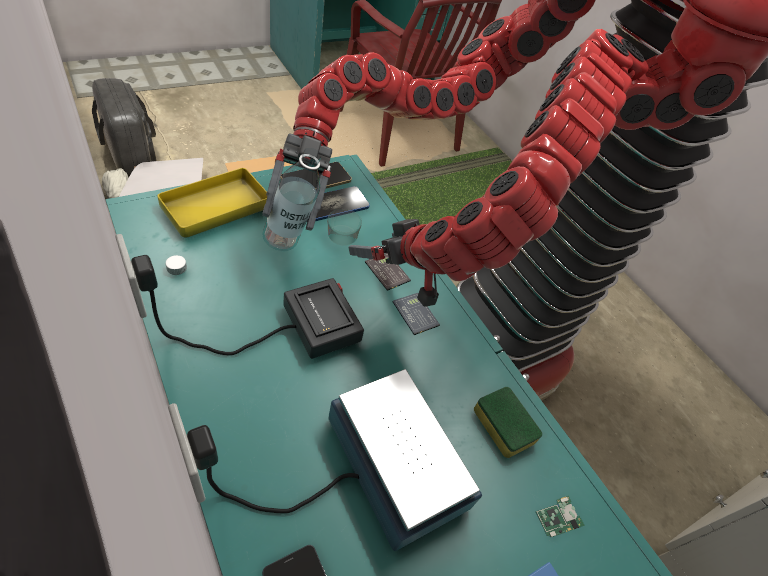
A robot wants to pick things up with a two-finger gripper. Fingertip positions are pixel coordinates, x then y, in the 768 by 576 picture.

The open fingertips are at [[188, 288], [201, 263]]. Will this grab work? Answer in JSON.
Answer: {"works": false, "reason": "misses"}

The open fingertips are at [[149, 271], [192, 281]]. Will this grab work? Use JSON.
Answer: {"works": false, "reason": "slips"}

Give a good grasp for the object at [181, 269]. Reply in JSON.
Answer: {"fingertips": [[159, 270], [193, 264]]}

